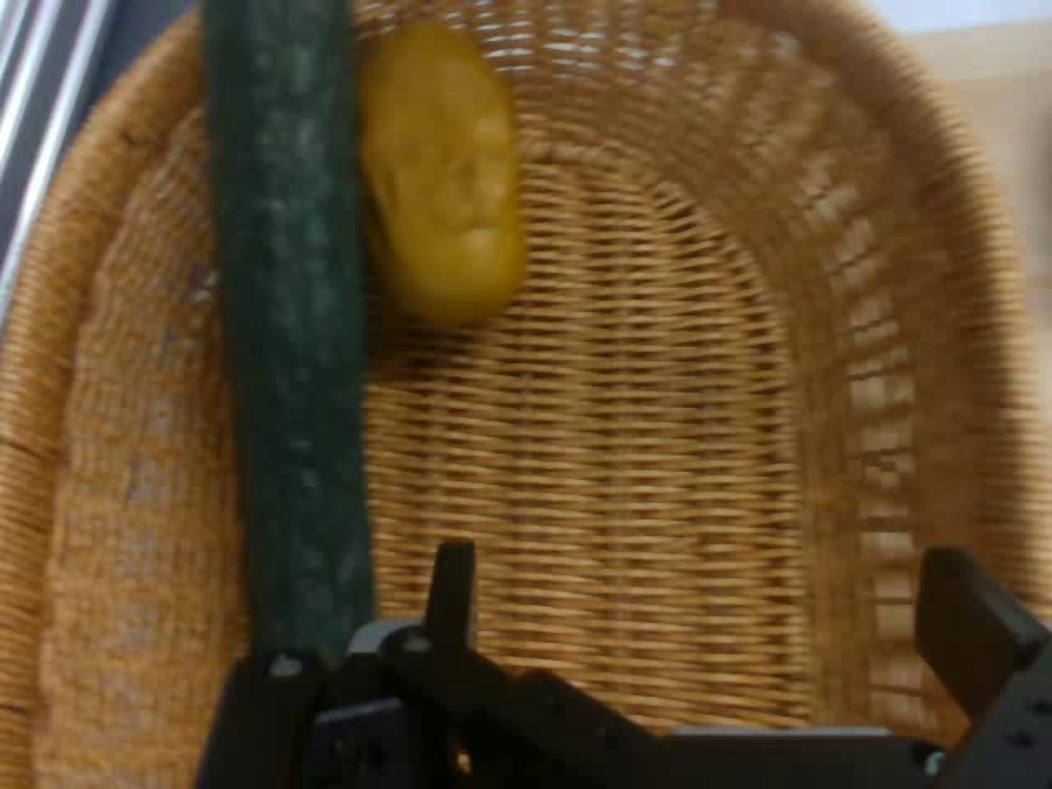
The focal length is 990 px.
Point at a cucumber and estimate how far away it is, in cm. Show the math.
Position in the image: (280, 74)
Edge pixels: (225, 333), (363, 326)
Size in the image = sqrt((363 - 225)^2 + (333 - 326)^2) = 138 px
Real size ≈ 3.5 cm
Depth = focal length * real size / size in the image = 990 * 3.5 / 138 = 25.1 cm
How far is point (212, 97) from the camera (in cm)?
25.5
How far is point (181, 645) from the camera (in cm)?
29.5
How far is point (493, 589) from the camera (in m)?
0.302
